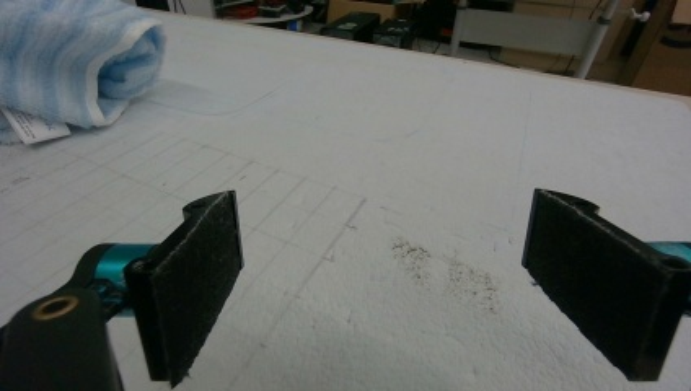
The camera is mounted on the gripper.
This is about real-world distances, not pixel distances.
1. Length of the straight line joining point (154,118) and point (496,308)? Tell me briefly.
Estimated: 10 inches.
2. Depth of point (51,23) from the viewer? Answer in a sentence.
The camera is 9 inches from point (51,23).
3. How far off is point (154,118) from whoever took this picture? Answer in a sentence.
It's 10 inches away.
